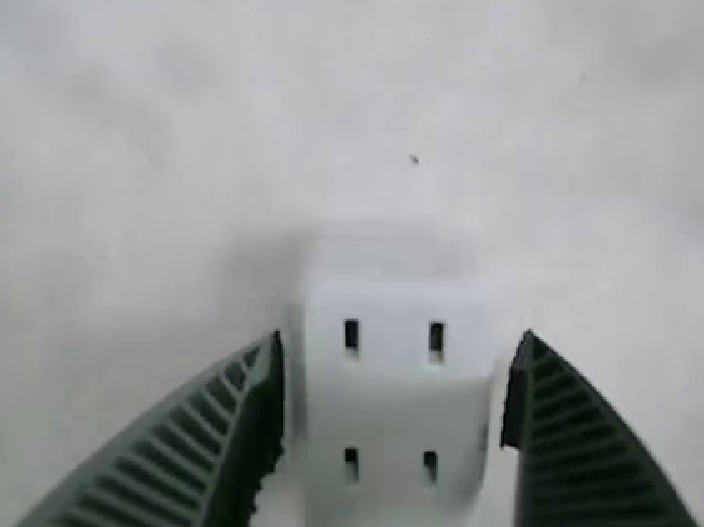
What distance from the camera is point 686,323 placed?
133mm

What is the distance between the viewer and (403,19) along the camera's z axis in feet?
0.39

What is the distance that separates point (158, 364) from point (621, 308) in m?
0.08

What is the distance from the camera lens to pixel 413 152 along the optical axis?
125mm

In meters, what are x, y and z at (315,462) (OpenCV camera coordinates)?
(-0.006, 0.031, 0.119)

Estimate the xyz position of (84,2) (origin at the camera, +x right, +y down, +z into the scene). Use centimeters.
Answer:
(-4.3, -4.2, 11.9)

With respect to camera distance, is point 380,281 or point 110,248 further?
point 110,248

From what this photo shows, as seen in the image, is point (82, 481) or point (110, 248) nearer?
point (82, 481)

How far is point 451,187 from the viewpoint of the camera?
0.415 feet

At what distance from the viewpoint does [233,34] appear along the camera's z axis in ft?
0.39

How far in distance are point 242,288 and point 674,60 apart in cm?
8.1

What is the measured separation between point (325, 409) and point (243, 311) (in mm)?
27

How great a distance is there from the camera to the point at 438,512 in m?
0.12

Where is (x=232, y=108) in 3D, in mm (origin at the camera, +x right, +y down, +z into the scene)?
(-20, -26, 123)

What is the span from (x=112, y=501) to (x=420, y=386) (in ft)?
0.15

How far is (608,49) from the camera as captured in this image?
0.394 ft

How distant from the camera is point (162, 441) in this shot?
0.10 m

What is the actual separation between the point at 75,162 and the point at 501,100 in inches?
2.84

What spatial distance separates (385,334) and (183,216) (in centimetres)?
4.3

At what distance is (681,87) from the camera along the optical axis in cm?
12.1
